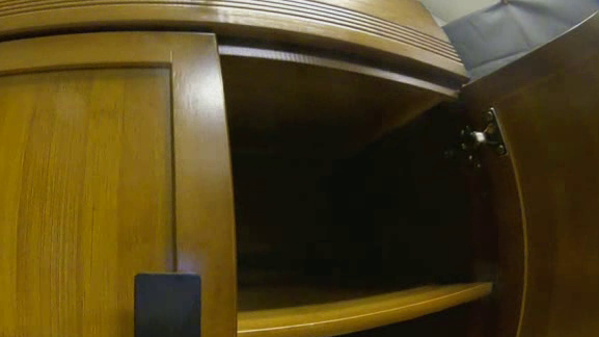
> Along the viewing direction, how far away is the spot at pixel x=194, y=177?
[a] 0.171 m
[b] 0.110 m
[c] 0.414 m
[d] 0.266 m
a
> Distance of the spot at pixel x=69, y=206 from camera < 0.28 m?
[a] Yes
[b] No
a
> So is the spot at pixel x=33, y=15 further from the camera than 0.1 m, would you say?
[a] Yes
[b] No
a
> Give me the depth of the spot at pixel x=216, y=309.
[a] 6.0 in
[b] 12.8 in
a
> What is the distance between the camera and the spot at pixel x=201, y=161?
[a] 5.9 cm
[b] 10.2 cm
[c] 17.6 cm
c
